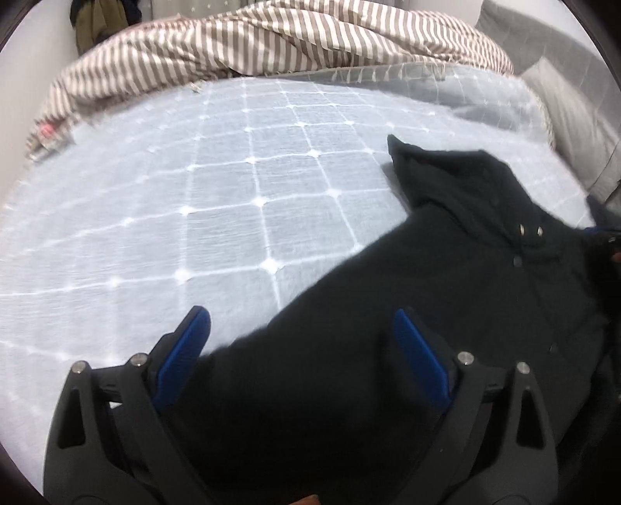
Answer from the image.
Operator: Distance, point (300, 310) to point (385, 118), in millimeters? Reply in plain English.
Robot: Taking depth into account, point (300, 310) and point (385, 118) are 306 mm apart.
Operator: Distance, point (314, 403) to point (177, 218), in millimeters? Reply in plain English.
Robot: Taking depth into account, point (314, 403) and point (177, 218) are 170 mm apart.
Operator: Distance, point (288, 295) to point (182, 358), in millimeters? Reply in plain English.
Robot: Taking depth into account, point (288, 295) and point (182, 358) are 80 mm apart.
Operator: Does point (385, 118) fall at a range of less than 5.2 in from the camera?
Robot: No
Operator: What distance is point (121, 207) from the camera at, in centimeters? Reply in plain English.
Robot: From the lens, point (121, 207) is about 18.7 cm away.
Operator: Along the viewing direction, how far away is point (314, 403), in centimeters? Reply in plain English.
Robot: The z-distance from the camera to point (314, 403) is 9.8 cm.
